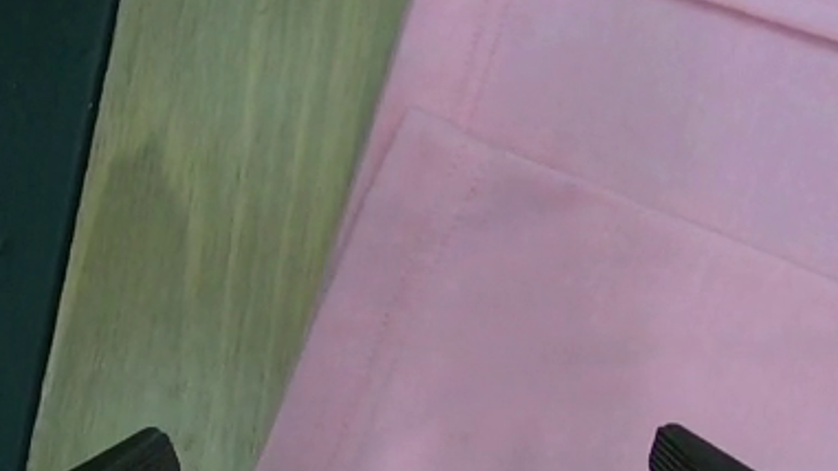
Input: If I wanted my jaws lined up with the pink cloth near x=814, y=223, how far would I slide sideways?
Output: 0.101 metres to the right
